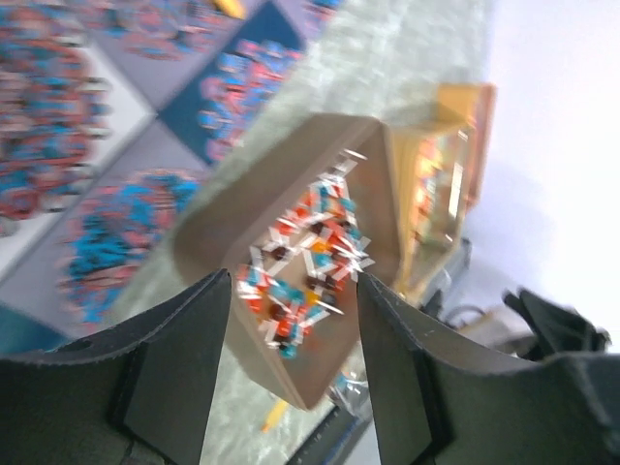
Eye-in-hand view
- If you measured straight from the spot at pixel [304, 78] to the spot at pixel [208, 289] with a ruler, what would you get? Spell it out.
- twenty-three centimetres
- Depth comparison between the spot at pixel [101, 242] and the spot at pixel [304, 78]: which is farther?
- the spot at pixel [304, 78]
- Give me the depth of the spot at pixel [234, 295]. Spell it out.
- twenty-one centimetres
- Which is closer to the camera if you compare the spot at pixel [208, 289] and the spot at pixel [215, 429]?
- the spot at pixel [208, 289]
